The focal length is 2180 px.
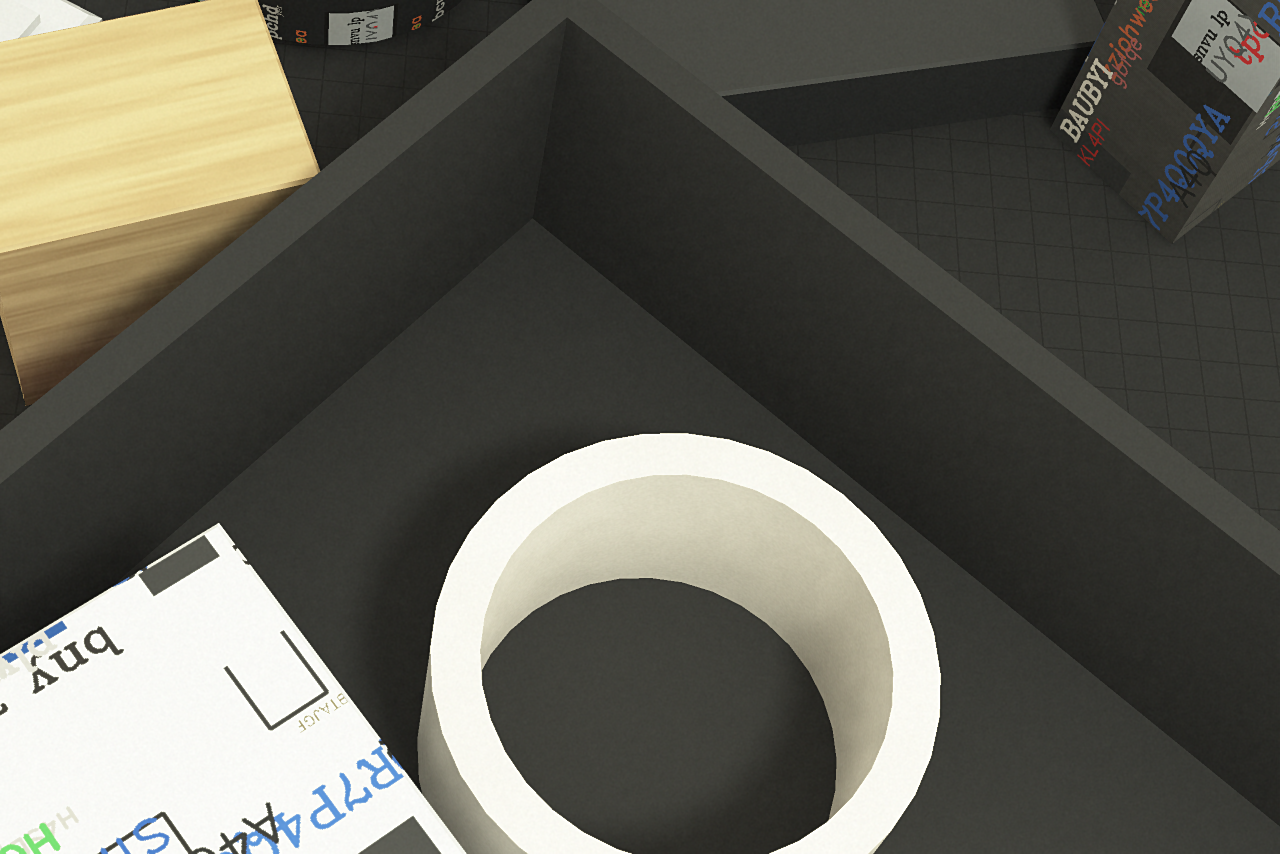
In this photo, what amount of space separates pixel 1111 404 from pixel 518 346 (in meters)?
0.136

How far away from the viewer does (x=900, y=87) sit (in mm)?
506

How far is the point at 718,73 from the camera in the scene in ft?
1.614

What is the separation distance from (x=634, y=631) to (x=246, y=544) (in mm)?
82

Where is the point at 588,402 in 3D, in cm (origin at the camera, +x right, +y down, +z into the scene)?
(-1.1, -0.5, 47.3)

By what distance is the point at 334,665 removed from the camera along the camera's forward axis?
1.432ft

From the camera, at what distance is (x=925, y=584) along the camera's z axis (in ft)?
1.520

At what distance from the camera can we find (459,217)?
456mm

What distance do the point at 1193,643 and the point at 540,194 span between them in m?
0.171

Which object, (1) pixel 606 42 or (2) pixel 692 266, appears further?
(2) pixel 692 266

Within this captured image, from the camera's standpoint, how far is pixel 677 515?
0.429 m

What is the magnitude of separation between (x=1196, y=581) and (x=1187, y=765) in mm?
58

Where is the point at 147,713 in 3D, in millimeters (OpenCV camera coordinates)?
(-78, 46, 346)

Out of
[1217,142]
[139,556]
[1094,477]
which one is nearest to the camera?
[1094,477]

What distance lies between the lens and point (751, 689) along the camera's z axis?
44.6cm

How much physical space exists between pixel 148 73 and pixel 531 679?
0.143m

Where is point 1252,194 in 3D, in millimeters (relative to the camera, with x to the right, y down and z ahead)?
(149, -57, 530)

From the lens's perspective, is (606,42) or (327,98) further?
(327,98)

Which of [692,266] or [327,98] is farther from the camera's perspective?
[327,98]

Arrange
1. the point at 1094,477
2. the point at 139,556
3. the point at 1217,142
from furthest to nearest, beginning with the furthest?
the point at 1217,142 > the point at 139,556 > the point at 1094,477

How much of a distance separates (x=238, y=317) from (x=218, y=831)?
10.4 cm

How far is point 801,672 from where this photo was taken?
45.0cm

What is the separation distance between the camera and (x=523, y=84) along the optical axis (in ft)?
1.429
